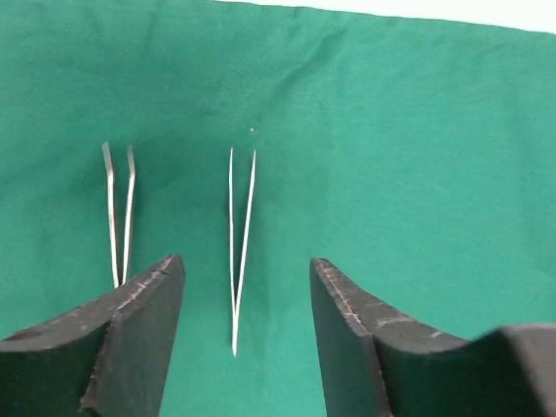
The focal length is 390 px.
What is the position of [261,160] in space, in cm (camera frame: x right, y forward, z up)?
(-0.9, 20.3, 2.5)

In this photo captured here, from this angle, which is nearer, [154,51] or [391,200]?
[154,51]

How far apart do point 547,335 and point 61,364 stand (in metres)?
0.07

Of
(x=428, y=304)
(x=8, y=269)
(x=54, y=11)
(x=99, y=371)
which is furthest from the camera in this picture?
(x=428, y=304)

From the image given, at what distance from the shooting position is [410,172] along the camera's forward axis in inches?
8.37

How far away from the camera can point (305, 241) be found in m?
0.22

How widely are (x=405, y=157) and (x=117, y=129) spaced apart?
0.491ft

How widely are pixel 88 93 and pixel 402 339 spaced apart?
18.2cm

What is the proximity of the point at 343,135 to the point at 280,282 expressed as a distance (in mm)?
88

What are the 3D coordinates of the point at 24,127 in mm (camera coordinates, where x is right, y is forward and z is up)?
(-126, 188, 41)

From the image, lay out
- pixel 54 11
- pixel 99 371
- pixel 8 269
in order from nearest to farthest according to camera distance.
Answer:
pixel 99 371, pixel 54 11, pixel 8 269

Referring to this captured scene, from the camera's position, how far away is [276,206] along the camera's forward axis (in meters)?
0.21

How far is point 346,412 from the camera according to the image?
0.284 ft

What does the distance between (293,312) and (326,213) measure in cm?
6.2

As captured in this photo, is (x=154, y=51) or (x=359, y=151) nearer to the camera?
(x=154, y=51)

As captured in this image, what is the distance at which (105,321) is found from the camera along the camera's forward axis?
8.2 cm

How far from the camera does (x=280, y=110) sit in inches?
7.78

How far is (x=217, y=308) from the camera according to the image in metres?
0.22

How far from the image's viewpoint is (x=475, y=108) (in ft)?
0.68

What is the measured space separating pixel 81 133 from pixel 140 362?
13.8 centimetres

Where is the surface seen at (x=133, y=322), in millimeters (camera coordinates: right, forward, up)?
(-35, 92, -28)

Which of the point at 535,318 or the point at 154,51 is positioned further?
the point at 535,318

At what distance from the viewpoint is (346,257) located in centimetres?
22.2
